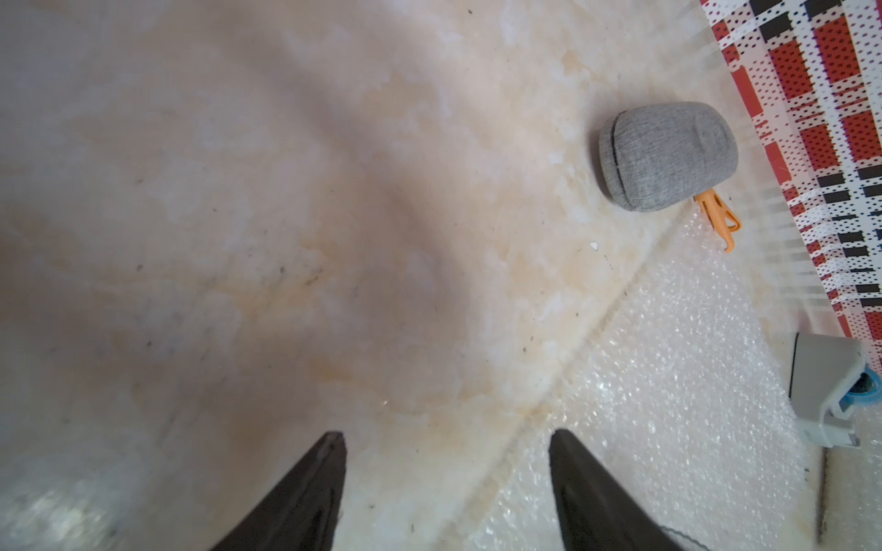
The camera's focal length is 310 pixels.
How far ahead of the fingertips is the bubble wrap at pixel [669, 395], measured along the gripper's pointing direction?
~9.9 cm

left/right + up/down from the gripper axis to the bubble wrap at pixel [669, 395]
right 16.3 cm; down 8.7 cm

